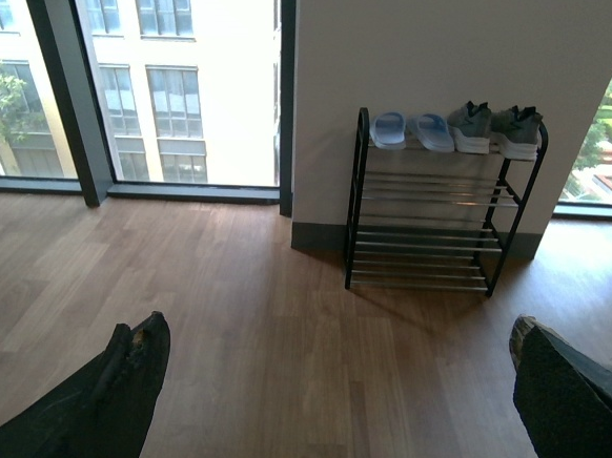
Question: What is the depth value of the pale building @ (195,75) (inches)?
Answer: About 68.3 inches.

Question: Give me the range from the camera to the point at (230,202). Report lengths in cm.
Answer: About 183.4 centimeters.

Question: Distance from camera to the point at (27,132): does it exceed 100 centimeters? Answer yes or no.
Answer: Yes.

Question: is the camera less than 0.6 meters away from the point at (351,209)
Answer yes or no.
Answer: No.

